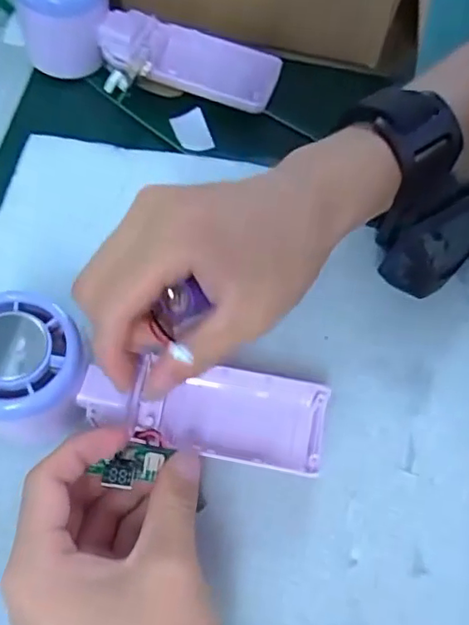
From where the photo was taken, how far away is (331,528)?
0.253 m

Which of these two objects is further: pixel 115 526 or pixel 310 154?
pixel 310 154

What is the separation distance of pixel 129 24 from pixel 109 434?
263 mm

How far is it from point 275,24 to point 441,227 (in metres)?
0.183

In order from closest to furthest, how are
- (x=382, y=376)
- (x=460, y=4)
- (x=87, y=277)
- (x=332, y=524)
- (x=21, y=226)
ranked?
(x=87, y=277) < (x=332, y=524) < (x=382, y=376) < (x=21, y=226) < (x=460, y=4)

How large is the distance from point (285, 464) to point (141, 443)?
2.62 inches

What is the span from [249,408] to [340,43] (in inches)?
9.71

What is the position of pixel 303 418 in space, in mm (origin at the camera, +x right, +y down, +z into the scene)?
(31, 50, 261)

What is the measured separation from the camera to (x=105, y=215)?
0.327 m

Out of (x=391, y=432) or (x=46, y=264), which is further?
(x=46, y=264)

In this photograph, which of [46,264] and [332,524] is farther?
[46,264]

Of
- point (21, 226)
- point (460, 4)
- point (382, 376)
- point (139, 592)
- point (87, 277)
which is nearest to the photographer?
point (139, 592)

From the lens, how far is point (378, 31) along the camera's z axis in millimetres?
364

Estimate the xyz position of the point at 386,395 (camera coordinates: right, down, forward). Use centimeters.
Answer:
(7.3, 4.1, 28.0)

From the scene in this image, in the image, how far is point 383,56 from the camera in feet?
1.241

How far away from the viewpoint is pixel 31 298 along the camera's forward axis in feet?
0.784

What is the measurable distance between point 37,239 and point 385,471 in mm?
223

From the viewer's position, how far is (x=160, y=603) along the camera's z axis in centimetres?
17.7

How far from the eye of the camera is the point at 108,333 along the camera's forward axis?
22.1 cm

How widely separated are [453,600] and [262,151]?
0.260 meters

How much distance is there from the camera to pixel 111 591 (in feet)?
0.577

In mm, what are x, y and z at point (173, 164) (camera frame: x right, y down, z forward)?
(-37, -85, 339)

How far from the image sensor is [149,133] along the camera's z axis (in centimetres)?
36.2
